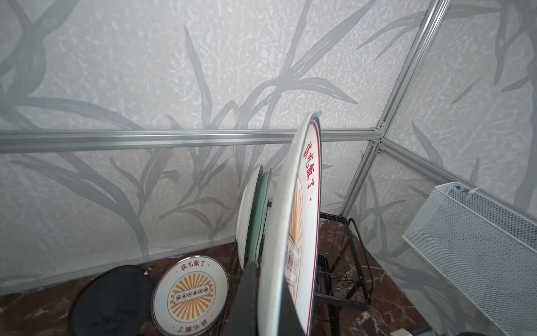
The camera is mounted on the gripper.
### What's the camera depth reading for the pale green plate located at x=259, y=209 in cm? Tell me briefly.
Maybe 30.5 cm.

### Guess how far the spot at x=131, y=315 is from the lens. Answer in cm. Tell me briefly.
About 46.1 cm from the camera.

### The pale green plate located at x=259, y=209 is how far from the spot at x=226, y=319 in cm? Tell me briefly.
I get 37.5 cm.

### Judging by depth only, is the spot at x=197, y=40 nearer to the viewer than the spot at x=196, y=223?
Yes.

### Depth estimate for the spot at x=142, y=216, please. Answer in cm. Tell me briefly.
54.3 cm from the camera.

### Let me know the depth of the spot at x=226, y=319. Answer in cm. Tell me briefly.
It's roughly 49.6 cm from the lens.

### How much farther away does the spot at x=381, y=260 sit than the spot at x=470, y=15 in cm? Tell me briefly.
The spot at x=381, y=260 sits 27.6 cm further back.

